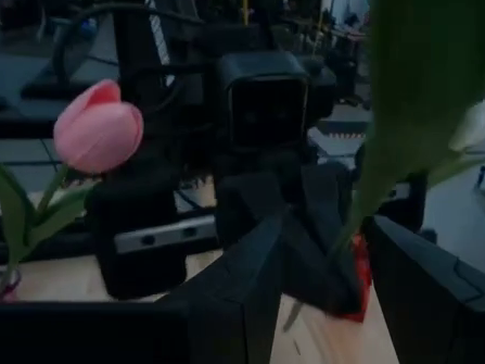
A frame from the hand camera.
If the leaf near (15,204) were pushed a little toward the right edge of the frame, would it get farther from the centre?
no

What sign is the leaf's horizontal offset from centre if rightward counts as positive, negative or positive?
negative

